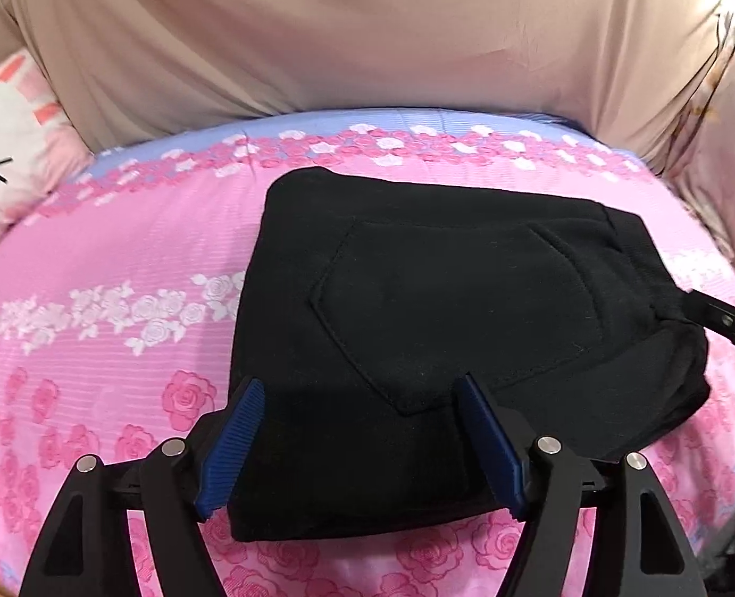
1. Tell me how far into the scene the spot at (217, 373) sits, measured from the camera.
~19.2 cm.
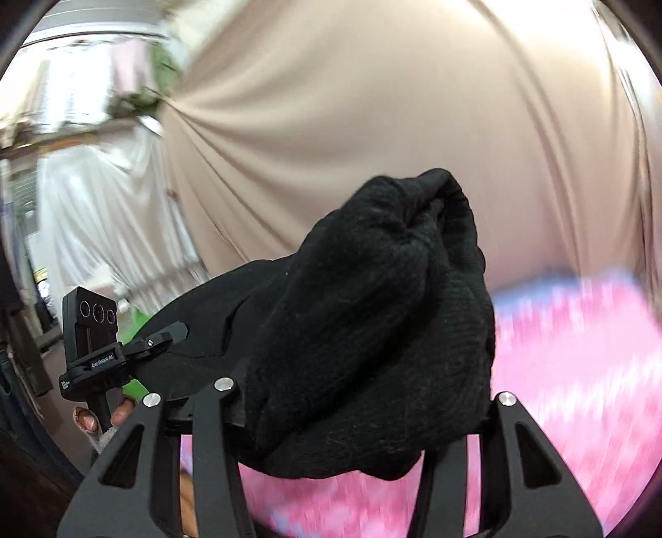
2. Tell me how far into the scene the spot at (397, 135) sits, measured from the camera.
~50.5 cm.
